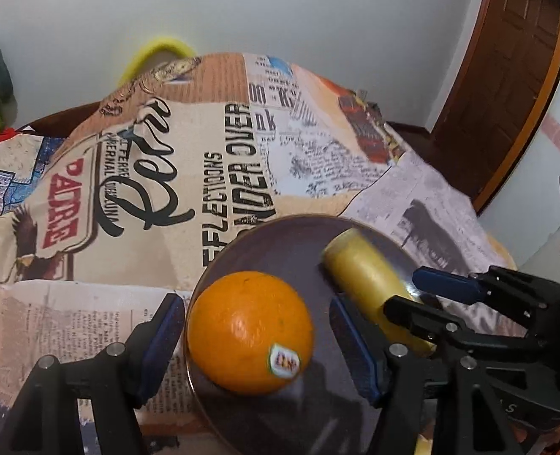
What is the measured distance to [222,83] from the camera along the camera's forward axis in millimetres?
403

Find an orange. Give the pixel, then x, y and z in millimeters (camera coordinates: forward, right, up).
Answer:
[251, 333], at (104, -11, -45)

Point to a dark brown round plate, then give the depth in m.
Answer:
(292, 238), 0.194 m

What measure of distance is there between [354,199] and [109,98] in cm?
54.8

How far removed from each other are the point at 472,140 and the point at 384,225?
2.04 meters

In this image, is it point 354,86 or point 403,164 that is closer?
point 403,164

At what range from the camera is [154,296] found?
152 mm

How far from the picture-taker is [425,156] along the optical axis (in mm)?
1803

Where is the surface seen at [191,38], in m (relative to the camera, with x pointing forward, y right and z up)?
(0.965, -0.406, 0.924)

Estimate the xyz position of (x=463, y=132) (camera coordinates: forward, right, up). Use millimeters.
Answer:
(1611, 1494, 764)

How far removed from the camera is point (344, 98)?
1.666 ft

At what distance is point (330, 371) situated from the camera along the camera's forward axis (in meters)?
0.15

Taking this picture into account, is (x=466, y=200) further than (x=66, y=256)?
Yes

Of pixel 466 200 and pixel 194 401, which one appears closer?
pixel 194 401

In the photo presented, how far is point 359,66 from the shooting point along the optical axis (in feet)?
4.54

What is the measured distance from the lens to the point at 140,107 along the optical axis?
12.83 inches

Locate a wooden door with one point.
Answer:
(503, 64)

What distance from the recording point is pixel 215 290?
4.66 inches

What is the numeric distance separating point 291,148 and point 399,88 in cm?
178.9

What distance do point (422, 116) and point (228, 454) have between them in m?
2.47
